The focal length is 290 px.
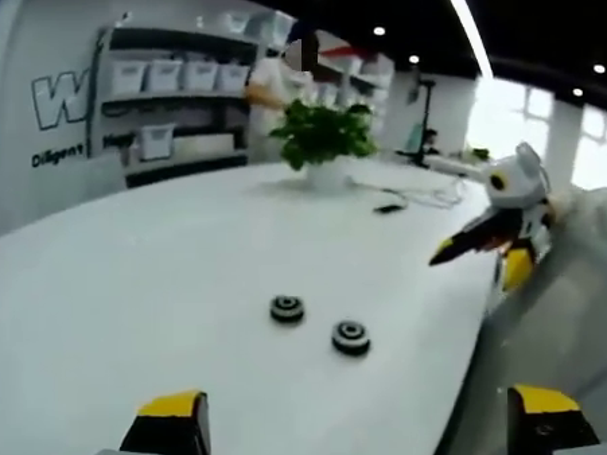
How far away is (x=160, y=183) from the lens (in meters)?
1.065

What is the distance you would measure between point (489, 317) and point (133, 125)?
9.452ft

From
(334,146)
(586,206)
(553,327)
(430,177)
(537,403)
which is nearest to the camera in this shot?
(537,403)

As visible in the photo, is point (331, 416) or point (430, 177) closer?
point (331, 416)

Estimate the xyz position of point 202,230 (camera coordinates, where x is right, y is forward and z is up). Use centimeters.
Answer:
(-22.0, 59.6, -0.3)

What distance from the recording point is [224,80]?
2.146 meters

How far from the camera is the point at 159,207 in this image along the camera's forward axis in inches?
29.82

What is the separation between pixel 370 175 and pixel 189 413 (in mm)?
1353

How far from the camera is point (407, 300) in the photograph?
0.376m

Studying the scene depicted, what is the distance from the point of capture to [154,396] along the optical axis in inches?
8.33

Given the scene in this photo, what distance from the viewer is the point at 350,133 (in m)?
0.878

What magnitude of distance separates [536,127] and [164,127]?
17.729ft

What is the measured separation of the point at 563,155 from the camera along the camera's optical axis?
329.9 cm

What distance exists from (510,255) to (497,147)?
5.189 m

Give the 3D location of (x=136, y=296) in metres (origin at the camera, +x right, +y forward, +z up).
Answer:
(-0.248, 0.359, -0.091)

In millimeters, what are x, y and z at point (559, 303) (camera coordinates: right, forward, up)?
(268, 205, -74)

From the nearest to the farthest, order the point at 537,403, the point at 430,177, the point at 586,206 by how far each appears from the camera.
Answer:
the point at 537,403 → the point at 586,206 → the point at 430,177

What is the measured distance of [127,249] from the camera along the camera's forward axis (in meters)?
0.501

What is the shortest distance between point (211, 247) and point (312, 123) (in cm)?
56.3

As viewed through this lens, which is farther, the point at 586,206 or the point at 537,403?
the point at 586,206

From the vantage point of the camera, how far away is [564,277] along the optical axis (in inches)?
8.55

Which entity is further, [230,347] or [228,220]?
[228,220]

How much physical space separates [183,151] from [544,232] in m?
2.647
